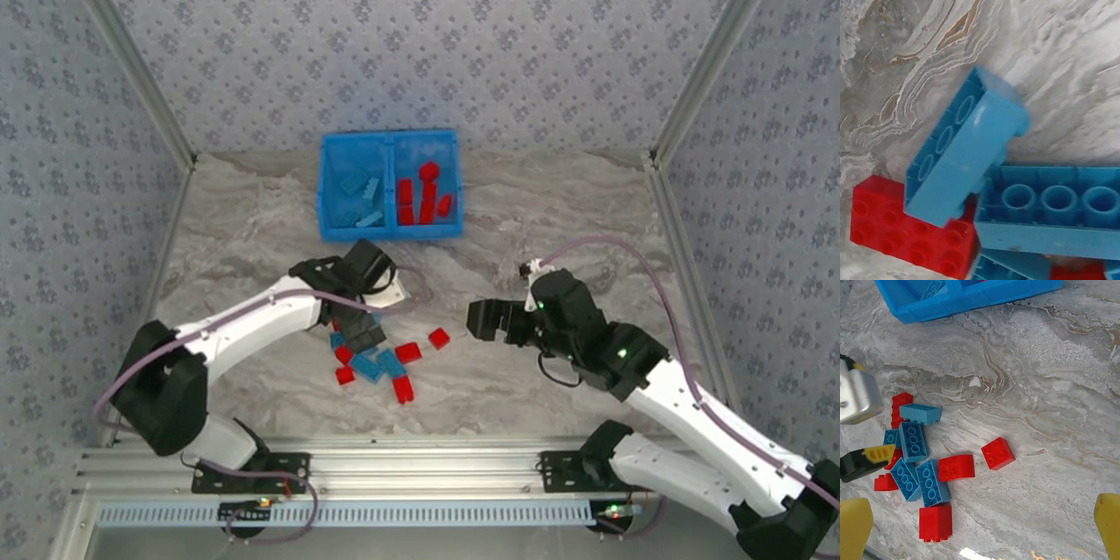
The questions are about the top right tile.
For this image, determine the depth of the loose legos at (x=1058, y=207). Give it in cm. Say it as you would aloud.
fifteen centimetres

For this image, determine the depth of the point at (x=954, y=210). Give it in cm. Say it as you would aloud.
fifteen centimetres

For this image, determine the depth of the point at (x=1117, y=136). Give it in cm. Say it as you would aloud.
sixteen centimetres

For this image, determine the depth of the point at (x=1099, y=263). Give it in cm. Say it as you would aloud.
seventeen centimetres

For this image, determine the depth of the point at (x=1074, y=1). Give it in cm. Say it as you would aloud.
fifteen centimetres

For this image, determine the depth of the point at (x=894, y=78). Give it in cm. Say it as you would aloud.
seventeen centimetres

Depth reading at the point at (x=918, y=196)? Give it in cm. Say it as you would aloud.
fifteen centimetres

the point at (x=840, y=185) further than 9 centimetres from cam
Write 1 for yes and 0 for no.
1

